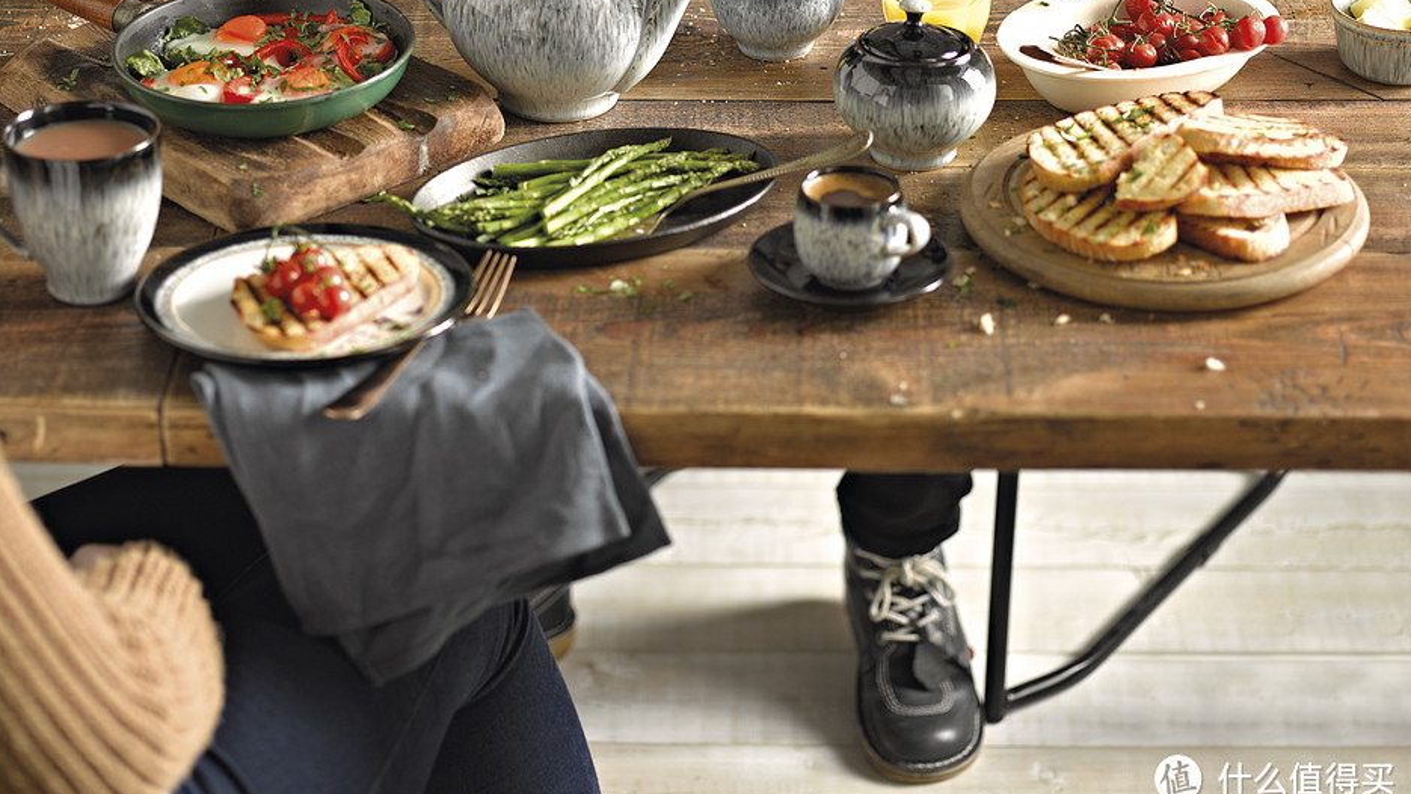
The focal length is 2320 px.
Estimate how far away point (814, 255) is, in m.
1.507
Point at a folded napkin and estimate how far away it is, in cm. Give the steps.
Location: (433, 486)
Edges: (248, 495), (639, 470)
Size in the image = sqrt((639 - 248)**2 + (495 - 470)**2) = 392 px
True size ~ 24.0 cm
Distance = focal length * true size / size in the image = 2320 * 24.0 / 392 = 142.0 cm
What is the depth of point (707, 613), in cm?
223.7
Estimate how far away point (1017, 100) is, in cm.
177.6
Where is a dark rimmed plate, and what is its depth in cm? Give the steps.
Location: (593, 147)
Edges: (417, 206), (770, 186)
Size in the image = sqrt((770 - 417)**2 + (206 - 186)**2) = 354 px
True size ~ 24.7 cm
Distance = focal length * true size / size in the image = 2320 * 24.7 / 354 = 161.9 cm
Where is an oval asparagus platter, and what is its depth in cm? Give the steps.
Location: (589, 195)
Edges: (412, 215), (774, 163)
Size in the image = sqrt((774 - 412)**2 + (215 - 163)**2) = 366 px
True size ~ 25.5 cm
Distance = focal length * true size / size in the image = 2320 * 25.5 / 366 = 161.6 cm
